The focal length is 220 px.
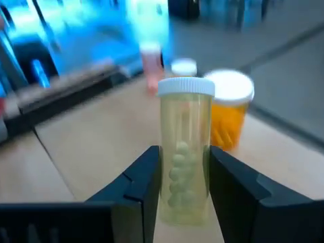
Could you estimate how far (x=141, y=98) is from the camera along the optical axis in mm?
283

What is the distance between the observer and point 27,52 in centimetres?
162.4

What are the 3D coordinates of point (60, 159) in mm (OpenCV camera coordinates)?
(-100, 38, 217)

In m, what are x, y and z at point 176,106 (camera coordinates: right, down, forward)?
(0.006, -0.007, 0.095)

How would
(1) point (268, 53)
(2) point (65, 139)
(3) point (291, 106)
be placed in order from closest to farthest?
1. (2) point (65, 139)
2. (3) point (291, 106)
3. (1) point (268, 53)

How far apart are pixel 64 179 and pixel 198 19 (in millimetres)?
3483

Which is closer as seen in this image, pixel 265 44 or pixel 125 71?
pixel 125 71

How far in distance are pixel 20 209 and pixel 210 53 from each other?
2597 mm

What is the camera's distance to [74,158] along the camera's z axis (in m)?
0.217

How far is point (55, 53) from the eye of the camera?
2750 mm

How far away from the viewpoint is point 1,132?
1.458ft

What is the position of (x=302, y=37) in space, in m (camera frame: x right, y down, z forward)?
(1.683, -1.004, 2.528)

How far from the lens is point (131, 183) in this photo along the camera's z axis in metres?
0.068

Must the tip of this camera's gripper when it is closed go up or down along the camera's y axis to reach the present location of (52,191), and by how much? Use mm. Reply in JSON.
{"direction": "down", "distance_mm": 96}

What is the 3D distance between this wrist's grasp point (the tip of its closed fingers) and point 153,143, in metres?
0.116

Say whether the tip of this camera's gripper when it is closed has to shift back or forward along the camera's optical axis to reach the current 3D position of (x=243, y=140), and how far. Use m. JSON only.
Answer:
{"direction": "forward", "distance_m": 0.106}

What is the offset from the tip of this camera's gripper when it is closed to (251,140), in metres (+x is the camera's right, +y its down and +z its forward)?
(0.075, 0.002, 0.105)

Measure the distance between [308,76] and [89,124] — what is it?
2268 millimetres

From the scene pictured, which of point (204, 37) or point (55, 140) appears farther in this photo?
point (204, 37)

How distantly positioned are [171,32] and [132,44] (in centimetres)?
59.2

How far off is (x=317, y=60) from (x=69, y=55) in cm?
276.8

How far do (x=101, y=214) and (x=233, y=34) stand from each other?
308.7 centimetres

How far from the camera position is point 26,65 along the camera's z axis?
5.245 feet

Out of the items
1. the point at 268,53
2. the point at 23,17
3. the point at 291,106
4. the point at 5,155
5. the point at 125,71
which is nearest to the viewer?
the point at 5,155

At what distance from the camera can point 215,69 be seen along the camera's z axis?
2.181m

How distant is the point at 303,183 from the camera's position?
0.174m
